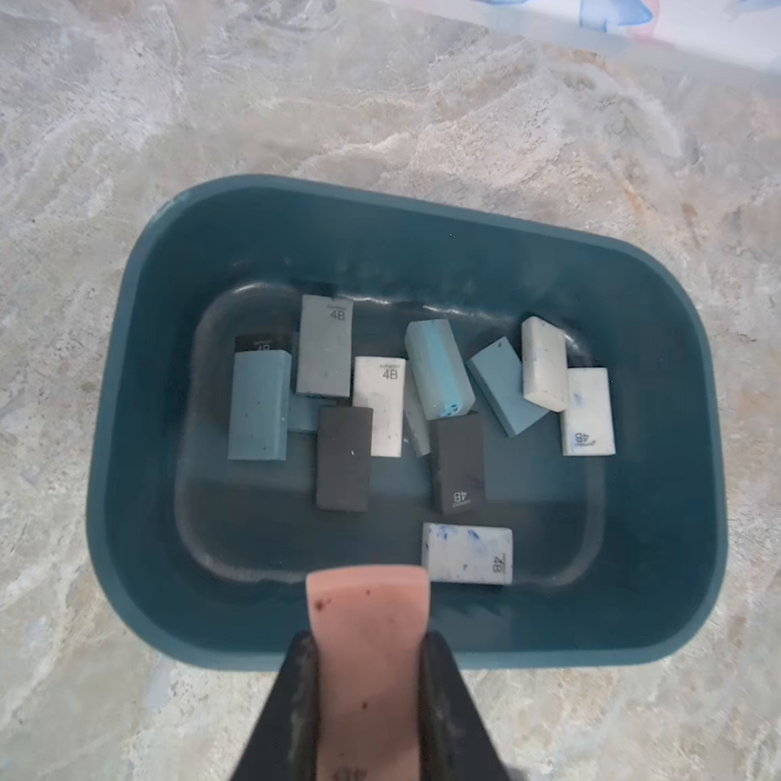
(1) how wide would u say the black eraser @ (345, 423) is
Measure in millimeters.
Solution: approximately 24 millimeters
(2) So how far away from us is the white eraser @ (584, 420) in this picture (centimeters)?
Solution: approximately 24.2 centimeters
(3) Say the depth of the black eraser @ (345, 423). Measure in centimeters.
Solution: approximately 20.4 centimeters
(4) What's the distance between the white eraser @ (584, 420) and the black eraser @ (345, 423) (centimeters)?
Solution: approximately 13.0 centimeters
